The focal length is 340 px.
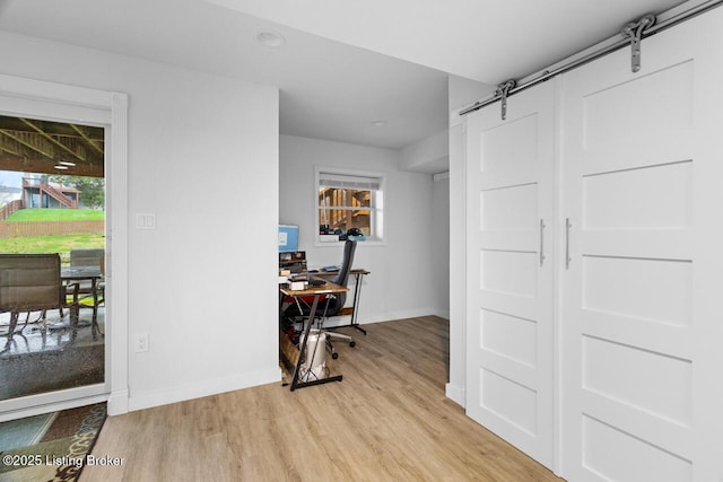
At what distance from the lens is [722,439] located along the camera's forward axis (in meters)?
1.18

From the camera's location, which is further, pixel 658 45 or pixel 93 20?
pixel 93 20

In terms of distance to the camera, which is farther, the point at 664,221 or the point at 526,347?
the point at 526,347

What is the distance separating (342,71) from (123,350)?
2.61 meters

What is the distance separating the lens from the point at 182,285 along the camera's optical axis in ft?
8.46

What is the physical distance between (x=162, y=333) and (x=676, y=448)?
293 cm

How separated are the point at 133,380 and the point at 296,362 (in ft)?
3.80

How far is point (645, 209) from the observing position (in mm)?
1407

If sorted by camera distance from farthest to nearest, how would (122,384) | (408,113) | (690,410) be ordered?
(408,113)
(122,384)
(690,410)

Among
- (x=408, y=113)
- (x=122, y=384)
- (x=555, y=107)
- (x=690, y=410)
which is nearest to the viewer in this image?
(x=690, y=410)

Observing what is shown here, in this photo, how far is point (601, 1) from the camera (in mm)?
1315

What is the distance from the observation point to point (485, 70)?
1886 millimetres

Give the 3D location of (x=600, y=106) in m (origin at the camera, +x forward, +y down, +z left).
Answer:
(1.55, -0.61, -1.09)

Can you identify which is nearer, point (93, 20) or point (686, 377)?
point (686, 377)

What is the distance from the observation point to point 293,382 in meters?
2.73

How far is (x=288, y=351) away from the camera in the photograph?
318cm

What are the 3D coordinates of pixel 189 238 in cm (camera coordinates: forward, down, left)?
(260, -2, 131)

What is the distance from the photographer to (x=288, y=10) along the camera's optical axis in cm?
137

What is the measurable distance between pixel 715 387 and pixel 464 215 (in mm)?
1523

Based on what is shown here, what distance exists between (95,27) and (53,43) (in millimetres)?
411

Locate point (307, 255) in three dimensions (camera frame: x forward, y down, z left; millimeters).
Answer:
(4570, 197, 720)

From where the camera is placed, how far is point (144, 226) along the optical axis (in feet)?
8.06

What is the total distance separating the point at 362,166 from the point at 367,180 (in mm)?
236
